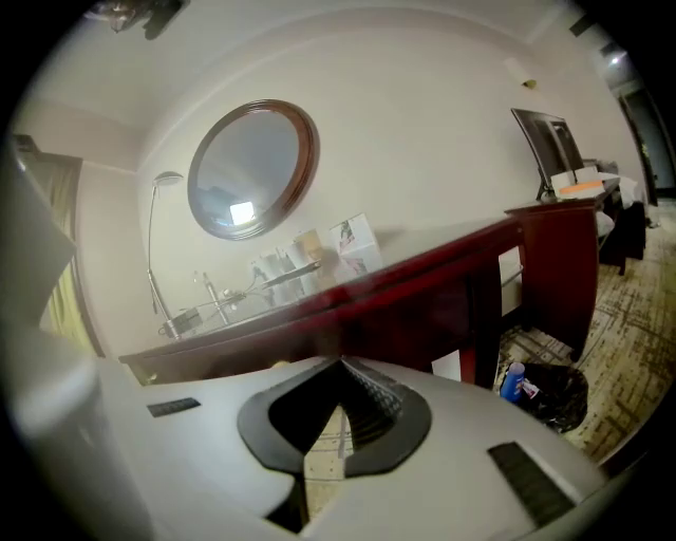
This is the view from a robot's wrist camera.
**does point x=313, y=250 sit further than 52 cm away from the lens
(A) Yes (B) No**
(A)

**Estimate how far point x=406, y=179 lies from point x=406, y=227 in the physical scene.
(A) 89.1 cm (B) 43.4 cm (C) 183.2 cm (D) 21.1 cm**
(D)

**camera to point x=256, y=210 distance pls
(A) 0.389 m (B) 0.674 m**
(B)

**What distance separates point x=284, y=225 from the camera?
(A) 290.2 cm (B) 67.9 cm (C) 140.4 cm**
(B)

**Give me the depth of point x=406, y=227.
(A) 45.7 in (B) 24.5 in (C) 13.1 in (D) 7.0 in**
(B)

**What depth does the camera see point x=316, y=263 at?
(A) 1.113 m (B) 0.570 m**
(B)

